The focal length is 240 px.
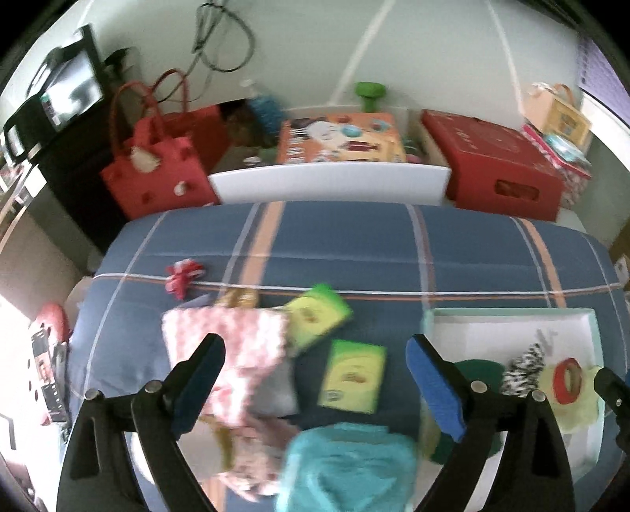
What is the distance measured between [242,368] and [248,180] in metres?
0.318

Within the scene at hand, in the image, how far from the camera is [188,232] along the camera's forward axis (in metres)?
0.355

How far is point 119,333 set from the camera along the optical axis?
0.836 ft

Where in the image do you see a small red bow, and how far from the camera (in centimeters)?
(183,276), 27.6 centimeters

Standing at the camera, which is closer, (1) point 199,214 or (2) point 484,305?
(2) point 484,305

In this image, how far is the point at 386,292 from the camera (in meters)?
0.260

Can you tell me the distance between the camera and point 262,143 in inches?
22.11

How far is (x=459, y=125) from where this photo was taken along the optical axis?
1.378ft

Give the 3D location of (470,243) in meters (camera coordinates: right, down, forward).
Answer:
(0.218, -0.038, 0.287)

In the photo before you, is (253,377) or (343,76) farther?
(343,76)

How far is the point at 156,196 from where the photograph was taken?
43.3 centimetres

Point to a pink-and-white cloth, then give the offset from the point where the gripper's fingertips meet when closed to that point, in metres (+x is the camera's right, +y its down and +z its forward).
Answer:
(232, 355), offset (-0.078, 0.047, 0.085)

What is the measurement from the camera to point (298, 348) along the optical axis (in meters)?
0.218

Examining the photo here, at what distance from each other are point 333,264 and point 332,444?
207mm

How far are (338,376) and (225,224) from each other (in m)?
0.277

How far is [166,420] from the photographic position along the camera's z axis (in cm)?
5.3

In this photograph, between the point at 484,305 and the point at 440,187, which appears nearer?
the point at 484,305

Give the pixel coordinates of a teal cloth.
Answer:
(347, 465)

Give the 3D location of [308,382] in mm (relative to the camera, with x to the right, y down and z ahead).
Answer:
(-5, 107, 216)

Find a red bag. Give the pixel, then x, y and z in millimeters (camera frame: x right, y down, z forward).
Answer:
(158, 169), at (-316, -204, 386)

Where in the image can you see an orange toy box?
[339,138]

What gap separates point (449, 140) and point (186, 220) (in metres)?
0.524
